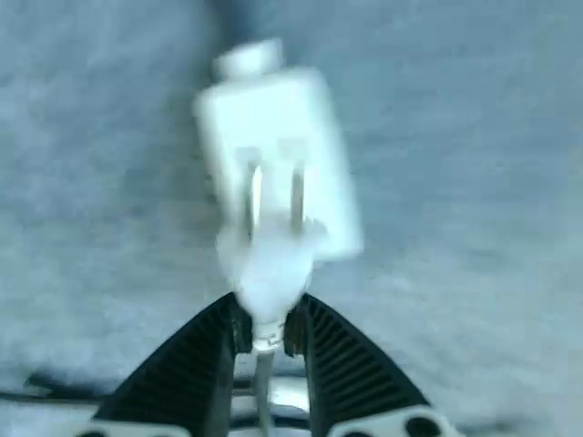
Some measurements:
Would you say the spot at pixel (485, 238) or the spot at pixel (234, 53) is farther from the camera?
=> spot at pixel (485, 238)
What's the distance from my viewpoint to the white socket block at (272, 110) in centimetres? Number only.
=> 10.7
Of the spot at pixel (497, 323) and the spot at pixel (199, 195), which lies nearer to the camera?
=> spot at pixel (199, 195)
